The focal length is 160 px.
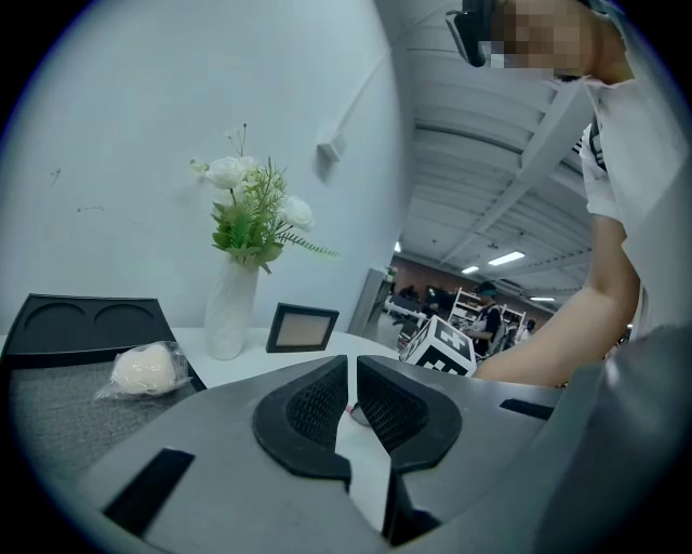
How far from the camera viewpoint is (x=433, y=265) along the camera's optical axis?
4.209m

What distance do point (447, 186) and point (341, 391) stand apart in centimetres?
271.2

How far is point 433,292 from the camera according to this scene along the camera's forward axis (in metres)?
3.955

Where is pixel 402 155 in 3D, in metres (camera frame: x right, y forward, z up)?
(0.452, 1.184, 1.050)

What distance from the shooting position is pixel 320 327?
0.372m

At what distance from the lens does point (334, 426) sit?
81 millimetres

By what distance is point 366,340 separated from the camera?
56.2 centimetres

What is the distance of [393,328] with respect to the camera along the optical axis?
3.081 m

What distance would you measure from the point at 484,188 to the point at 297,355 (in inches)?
104.43

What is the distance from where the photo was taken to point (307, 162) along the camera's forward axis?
41.3 cm

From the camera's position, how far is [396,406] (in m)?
0.067

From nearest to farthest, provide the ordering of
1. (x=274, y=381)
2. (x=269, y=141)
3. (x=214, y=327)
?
(x=274, y=381)
(x=214, y=327)
(x=269, y=141)

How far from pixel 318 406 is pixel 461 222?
3.477 meters

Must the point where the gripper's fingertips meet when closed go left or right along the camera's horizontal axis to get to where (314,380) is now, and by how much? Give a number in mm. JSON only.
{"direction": "left", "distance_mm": 26}

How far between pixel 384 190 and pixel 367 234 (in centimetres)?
36.1

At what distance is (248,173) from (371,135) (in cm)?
80.8

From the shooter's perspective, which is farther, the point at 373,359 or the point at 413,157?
the point at 413,157

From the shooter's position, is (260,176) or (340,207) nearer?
(260,176)

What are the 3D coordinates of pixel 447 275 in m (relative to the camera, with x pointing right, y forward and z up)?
(2.651, 4.102, 0.041)

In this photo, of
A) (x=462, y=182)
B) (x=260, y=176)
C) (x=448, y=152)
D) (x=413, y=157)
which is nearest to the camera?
(x=260, y=176)

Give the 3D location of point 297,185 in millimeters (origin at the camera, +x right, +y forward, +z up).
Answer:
(-149, 419, 260)

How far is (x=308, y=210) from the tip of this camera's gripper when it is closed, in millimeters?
195

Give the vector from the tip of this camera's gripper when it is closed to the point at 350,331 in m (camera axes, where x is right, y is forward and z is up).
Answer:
(-0.002, 1.289, -0.430)

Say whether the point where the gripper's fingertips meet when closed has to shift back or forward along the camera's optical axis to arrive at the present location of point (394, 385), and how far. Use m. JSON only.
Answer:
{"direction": "back", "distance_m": 0.040}

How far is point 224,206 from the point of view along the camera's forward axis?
0.511ft

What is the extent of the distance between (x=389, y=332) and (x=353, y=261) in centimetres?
226.8

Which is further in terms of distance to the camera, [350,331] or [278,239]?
[350,331]
